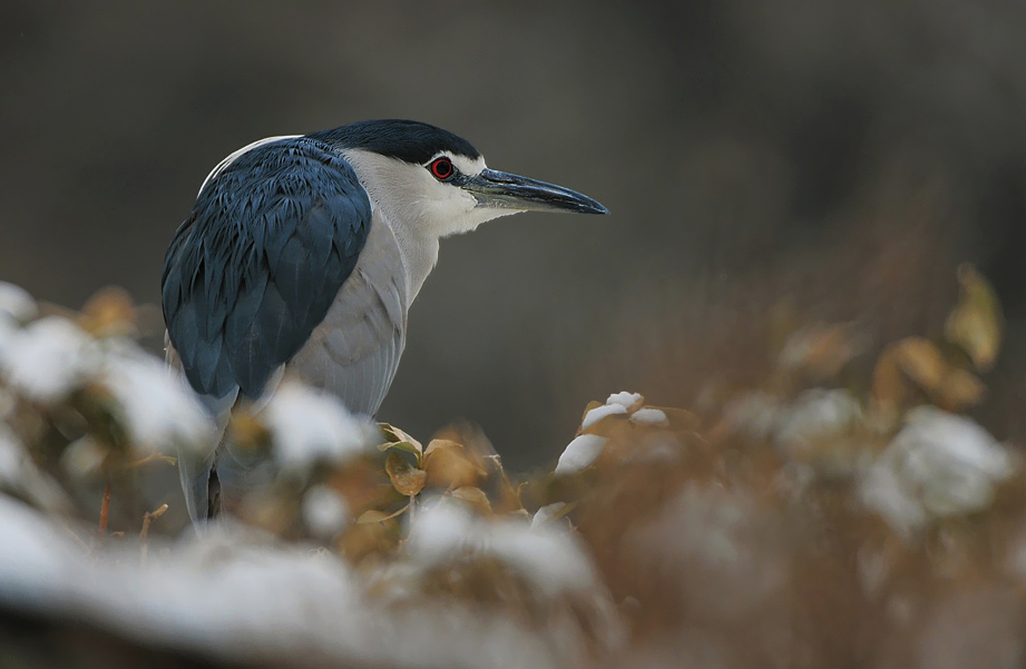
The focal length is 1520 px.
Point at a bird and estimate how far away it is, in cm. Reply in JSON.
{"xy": [319, 269], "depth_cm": 120.1}
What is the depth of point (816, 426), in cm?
72.7
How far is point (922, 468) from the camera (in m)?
0.72
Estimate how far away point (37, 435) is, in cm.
78.8
